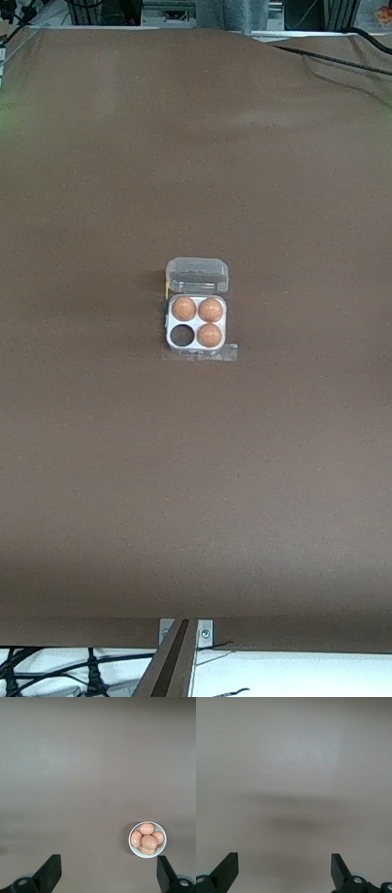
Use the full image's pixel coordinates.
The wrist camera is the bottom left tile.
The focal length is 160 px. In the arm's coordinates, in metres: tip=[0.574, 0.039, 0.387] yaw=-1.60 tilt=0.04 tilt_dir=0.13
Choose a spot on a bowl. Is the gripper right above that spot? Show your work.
Bowl: pixel (148, 839)
Where the gripper would land: (117, 808)
Offset right in the image ≈ 0.093 m
Offset up in the image ≈ -0.089 m
Image right, in the arm's axes = (cos(yaw), sin(yaw)) = (cos(-1.60), sin(-1.60)) = (-0.029, -1.000)
Image up, in the arm's axes = (-sin(yaw), cos(yaw)) = (1.000, -0.029)
Move = offset right * image right + offset up * image up = 0.093 * (-0.029, -1.000) + (-0.089) * (1.000, -0.029) = (-0.092, -0.090) m
New position = tip + move = (0.574, 0.039) + (-0.092, -0.090) = (0.482, -0.051) m
Length of the move = sqrt((-0.092)^2 + (-0.090)^2) = 0.129 m
Lined up (within 0.02 m)? 0.129 >= 0.02, so no
